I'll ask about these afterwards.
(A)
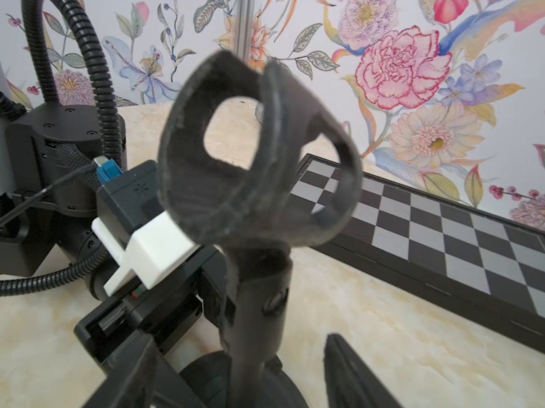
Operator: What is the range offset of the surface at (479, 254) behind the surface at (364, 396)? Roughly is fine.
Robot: 26 cm.
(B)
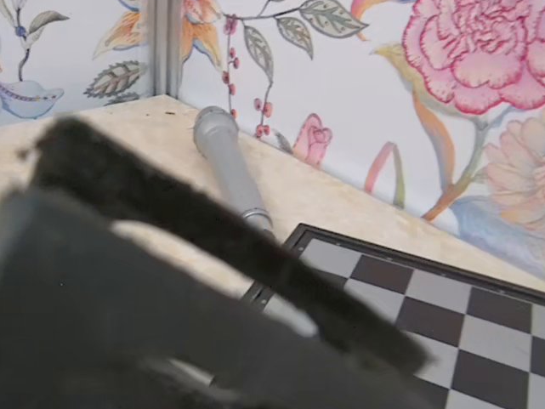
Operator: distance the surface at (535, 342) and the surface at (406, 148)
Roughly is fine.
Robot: 26 cm.
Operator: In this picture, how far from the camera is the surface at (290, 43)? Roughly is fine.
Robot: 65 cm.
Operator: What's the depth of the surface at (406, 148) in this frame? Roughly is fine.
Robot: 58 cm.
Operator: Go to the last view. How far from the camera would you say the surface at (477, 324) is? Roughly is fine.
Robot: 35 cm.
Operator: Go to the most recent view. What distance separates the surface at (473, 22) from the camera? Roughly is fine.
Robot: 52 cm.
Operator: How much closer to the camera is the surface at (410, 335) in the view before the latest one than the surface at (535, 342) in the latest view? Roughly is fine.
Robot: 6 cm.
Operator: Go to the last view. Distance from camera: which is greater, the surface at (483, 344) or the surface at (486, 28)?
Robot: The surface at (486, 28).
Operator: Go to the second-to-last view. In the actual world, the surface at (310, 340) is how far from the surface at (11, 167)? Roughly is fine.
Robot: 27 cm.
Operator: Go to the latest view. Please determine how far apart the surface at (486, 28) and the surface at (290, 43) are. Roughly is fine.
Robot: 21 cm.
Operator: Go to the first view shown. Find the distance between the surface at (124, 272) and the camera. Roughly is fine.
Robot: 14 cm.
